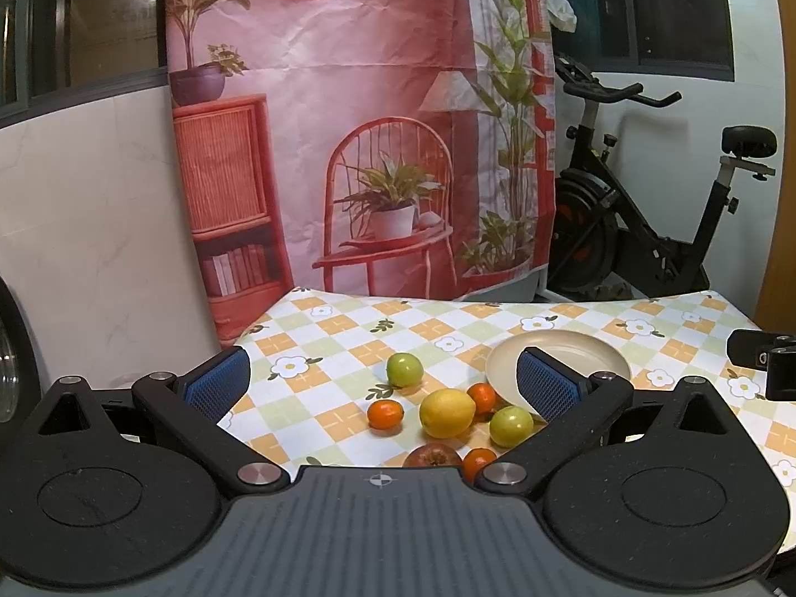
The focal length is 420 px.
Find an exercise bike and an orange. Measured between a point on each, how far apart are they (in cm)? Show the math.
Exercise bike: at (592, 246), depth: about 147.9 cm
Orange: at (385, 412), depth: about 44.4 cm
Gap in the image plane: about 84.0 cm
Depth gap = 147.9 - 44.4 = 103.5 cm
Distance = sqrt(gap in the image plane^2 + depth gap^2) = sqrt(84.0^2 + 103.5^2) = 133.3 cm
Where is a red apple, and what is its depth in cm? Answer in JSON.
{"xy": [434, 452], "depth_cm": 34.5}
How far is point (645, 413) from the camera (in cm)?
7.9
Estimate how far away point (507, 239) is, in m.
1.41
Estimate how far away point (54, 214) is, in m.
0.92
